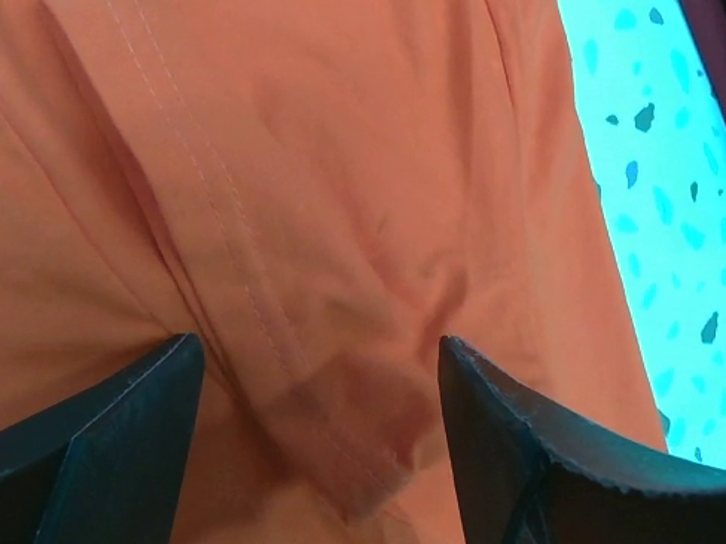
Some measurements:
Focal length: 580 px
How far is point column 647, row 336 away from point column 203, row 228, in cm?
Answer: 20.5
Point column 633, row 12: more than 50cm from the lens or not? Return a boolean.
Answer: false
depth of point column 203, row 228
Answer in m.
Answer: 0.144
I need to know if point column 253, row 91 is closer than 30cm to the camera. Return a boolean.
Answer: true
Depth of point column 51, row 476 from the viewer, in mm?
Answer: 72
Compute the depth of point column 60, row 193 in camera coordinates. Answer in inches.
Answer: 5.2
